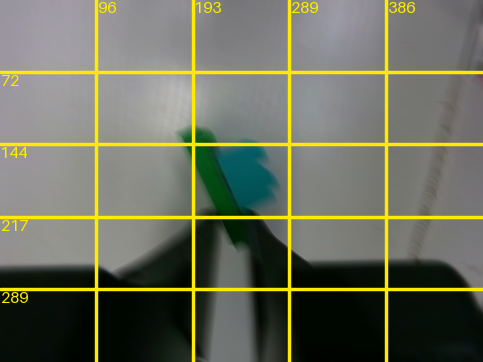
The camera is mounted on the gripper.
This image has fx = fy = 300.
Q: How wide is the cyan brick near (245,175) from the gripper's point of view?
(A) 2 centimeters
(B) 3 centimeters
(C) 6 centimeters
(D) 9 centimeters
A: A
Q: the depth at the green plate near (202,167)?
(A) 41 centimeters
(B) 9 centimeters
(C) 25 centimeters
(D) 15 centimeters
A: D
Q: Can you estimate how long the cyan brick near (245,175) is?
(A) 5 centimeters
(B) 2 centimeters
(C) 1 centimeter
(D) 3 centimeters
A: D
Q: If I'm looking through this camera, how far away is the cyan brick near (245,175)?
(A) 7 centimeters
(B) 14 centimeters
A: B
